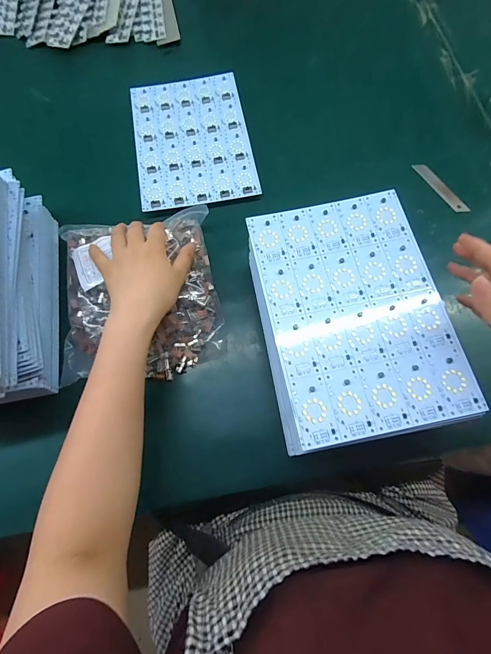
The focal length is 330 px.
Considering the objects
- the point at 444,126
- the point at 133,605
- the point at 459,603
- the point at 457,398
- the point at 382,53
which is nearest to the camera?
the point at 459,603

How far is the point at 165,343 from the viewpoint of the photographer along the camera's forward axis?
38.9 cm

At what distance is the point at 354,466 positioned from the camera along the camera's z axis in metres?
0.443

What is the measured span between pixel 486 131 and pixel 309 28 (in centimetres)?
35.1

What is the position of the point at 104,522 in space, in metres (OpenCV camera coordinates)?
(-0.116, 0.161, 0.271)

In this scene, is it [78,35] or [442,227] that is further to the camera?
[78,35]

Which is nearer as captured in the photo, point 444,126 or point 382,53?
point 444,126

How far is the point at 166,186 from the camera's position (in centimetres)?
46.0

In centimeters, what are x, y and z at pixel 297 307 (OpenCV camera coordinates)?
(5.1, -1.9, 32.2)

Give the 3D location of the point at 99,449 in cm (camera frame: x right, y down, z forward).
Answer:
(-12.6, 10.5, 28.4)

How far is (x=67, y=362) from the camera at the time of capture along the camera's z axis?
0.389 meters

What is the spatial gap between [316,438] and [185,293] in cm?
21.4

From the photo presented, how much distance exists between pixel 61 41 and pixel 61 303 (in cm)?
46.4

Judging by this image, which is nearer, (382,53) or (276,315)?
(276,315)

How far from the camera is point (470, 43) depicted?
1.798 feet

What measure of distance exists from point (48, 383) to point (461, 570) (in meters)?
0.388

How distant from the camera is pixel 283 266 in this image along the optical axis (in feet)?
1.104

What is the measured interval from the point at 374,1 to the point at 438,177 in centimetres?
38.4

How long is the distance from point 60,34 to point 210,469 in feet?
2.397

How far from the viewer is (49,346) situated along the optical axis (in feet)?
1.246

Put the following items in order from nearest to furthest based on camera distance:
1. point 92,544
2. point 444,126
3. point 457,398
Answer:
point 92,544 → point 457,398 → point 444,126

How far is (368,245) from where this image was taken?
342mm

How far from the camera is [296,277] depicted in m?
0.332
